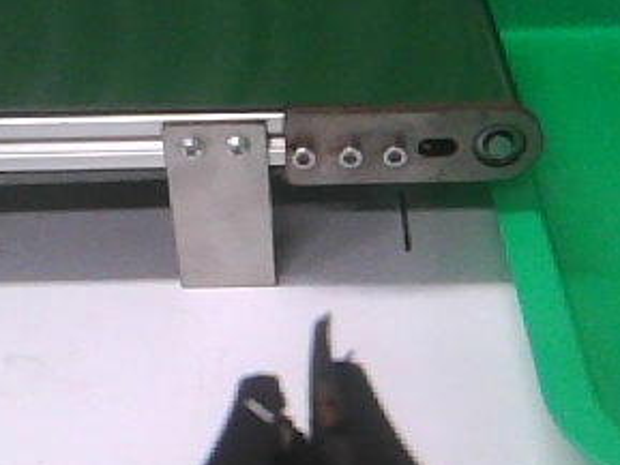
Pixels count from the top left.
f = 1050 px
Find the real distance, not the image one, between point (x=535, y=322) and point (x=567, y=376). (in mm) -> roughly 22 mm
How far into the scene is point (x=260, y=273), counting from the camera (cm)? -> Somewhere near 36.6 cm.
